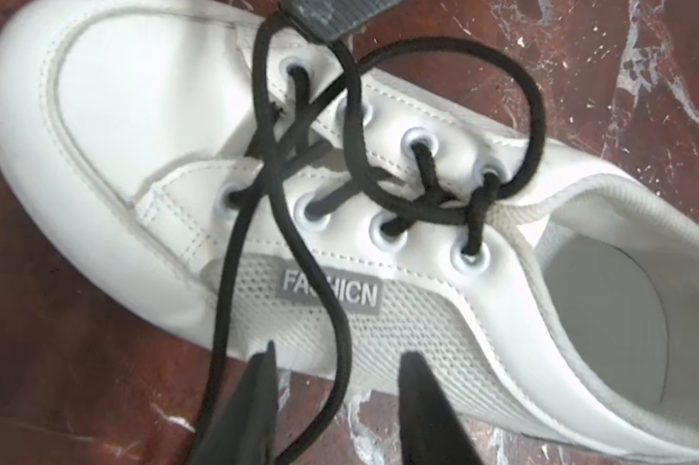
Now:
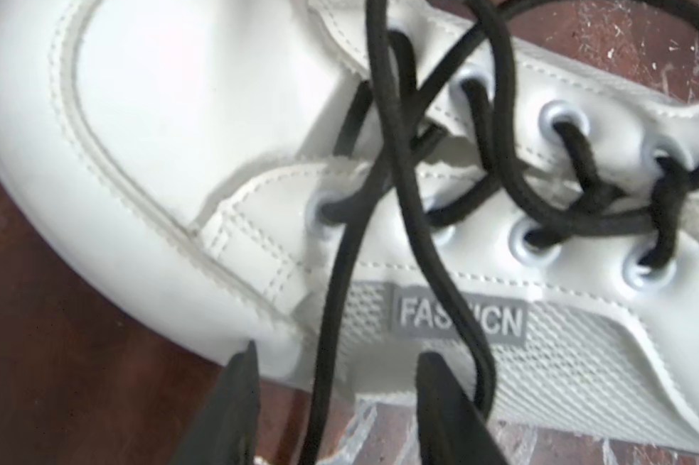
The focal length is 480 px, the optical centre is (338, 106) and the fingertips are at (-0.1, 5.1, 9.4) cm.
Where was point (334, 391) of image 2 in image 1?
[230, 342]
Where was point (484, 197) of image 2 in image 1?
[351, 194]
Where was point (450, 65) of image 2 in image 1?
[331, 94]
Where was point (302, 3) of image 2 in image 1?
[233, 42]
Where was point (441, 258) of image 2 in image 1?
[305, 239]
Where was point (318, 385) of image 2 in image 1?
[217, 336]
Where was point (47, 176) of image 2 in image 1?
[28, 154]
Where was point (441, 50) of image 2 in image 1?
[327, 82]
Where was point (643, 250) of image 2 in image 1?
[463, 241]
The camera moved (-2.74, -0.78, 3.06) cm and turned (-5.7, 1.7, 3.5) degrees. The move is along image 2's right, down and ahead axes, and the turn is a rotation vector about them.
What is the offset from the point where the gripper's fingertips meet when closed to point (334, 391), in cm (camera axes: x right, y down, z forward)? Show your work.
Match in image 1: (230, 342)
Lens distortion: small
With the camera's turn undone = (230, 342) rotated by (5.7, -1.7, -3.5) degrees = (233, 293)
Shift in x = 233 - 334 = -101 px
Pixels from centre = 233 - 338 = -105 px
Depth = (focal length * move right - pixels from centre * move ahead) / shift = (480 * (-2.74) - (-105) * 3.06) / (-101) = (-1315.2 - (-321.3)) / (-101) = -993.9 / (-101) = 9.8 cm
Right of the camera: about -0.1 cm
Down from the camera: about 5.4 cm
Offset = (right, down, depth) - fingertips = (-0.1, 5.4, 9.8) - (-0.1, 5.1, 9.4) = (0.0, 0.3, 0.4) cm
Between the fingers? yes
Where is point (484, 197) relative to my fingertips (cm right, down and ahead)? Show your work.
Match in image 1: (351, 194)
Lens distortion: small
With the camera's turn undone = (351, 194) rotated by (5.7, -1.7, -3.5) degrees = (341, 145)
Shift in x = 341 - 484 = -143 px
Pixels from centre = 341 - 338 = 3 px
Depth = (focal length * move right - pixels from centre * move ahead) / shift = (480 * (-2.74) - 3 * 3.06) / (-143) = (-1315.2 - 9.18) / (-143) = -1324.38 / (-143) = 9.3 cm
Right of the camera = (x - centre x) * depth / focal length = (484 - 338) * 9.3 / 480 = 2.8 cm
Down from the camera = (y - centre y) * depth / focal length = (197 - 106) * 9.3 / 480 = 1.8 cm
Offset = (right, down, depth) - fingertips = (2.8, 1.8, 9.3) - (-0.1, 5.1, 9.4) = (2.9, -3.3, -0.1) cm
Between the fingers? no
